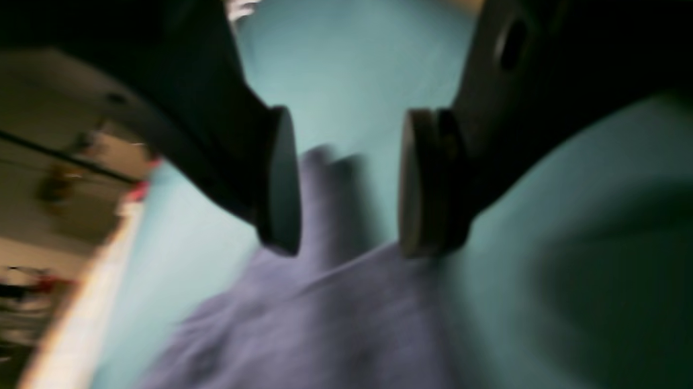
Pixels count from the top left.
### what is distance of the T-shirt at x=324, y=321 to the camera
The depth is 17.8 cm.

### Is the spot at x=621, y=384 further away from the camera than the spot at x=535, y=303?
no

### How far does the camera sit from the spot at x=654, y=157?
The depth is 10.4 cm.

### How far away does the spot at x=172, y=218 sit from the point where this was shot?
The depth is 57.7 cm.

### depth check: the spot at x=283, y=86 vs the spot at x=418, y=80, which is farther
The spot at x=283, y=86, it's more distant.

